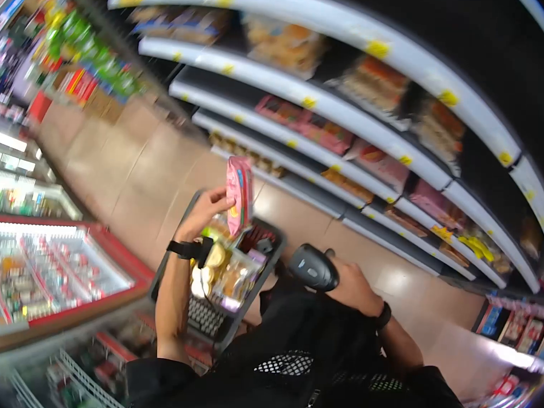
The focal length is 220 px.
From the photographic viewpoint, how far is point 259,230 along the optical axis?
37.97 inches

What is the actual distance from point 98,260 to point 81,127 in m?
1.467

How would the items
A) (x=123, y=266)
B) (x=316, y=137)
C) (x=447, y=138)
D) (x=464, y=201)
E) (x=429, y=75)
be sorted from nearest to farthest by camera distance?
1. (x=429, y=75)
2. (x=447, y=138)
3. (x=464, y=201)
4. (x=316, y=137)
5. (x=123, y=266)

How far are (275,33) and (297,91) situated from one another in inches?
5.23

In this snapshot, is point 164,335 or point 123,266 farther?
point 123,266

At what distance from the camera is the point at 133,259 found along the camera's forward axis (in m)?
1.384

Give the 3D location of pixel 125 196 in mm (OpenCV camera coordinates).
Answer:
(-1192, -55, 1507)

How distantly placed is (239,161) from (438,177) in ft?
1.388

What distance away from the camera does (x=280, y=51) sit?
0.338 meters

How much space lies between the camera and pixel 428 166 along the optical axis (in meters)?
0.370

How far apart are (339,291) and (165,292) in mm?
326

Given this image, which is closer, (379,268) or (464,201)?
(464,201)

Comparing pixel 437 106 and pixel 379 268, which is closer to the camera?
pixel 437 106

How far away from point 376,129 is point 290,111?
0.287 metres

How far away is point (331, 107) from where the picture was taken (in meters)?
0.394

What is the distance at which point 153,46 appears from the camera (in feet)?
1.407

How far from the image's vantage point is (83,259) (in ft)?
3.541

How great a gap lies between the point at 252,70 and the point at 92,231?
5.354ft

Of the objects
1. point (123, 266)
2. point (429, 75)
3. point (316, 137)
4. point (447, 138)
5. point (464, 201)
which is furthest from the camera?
point (123, 266)

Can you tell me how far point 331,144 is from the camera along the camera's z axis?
572 mm

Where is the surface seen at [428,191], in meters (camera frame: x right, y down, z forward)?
(0.454, -0.032, 0.519)

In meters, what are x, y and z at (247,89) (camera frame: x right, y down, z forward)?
(-0.075, -0.353, 0.607)

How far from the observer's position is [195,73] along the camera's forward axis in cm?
63.8
